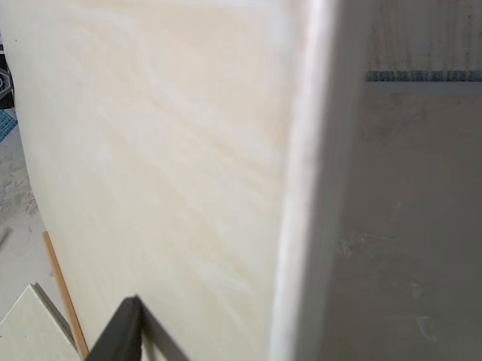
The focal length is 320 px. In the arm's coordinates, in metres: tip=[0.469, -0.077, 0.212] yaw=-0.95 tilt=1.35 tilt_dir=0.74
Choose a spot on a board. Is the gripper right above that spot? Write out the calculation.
Board: at (167, 101)
Where the gripper would land: (199, 316)
Error right in the image ≈ 0.025 m (measured parallel to the ground, though from here the point appears left of the landing spot)
Error up in the image ≈ 0.006 m
Image right, in the arm's axes = (cos(yaw), sin(yaw)) = (cos(-0.95), sin(-0.95)) = (0.582, -0.813)
Image up, in the arm's axes = (-sin(yaw), cos(yaw)) = (0.813, 0.582)
Move = error right × image right + error up × image up = 0.025 × (0.582, -0.813) + 0.006 × (0.813, 0.582) = (0.019, -0.017) m
Target = tip + move = (0.469, -0.077) + (0.019, -0.017) = (0.488, -0.094) m
Length of the move = √(0.019² + (-0.017)²) = 0.025 m
Lined up (within 0.02 m)? 0.025 ≥ 0.02, so no
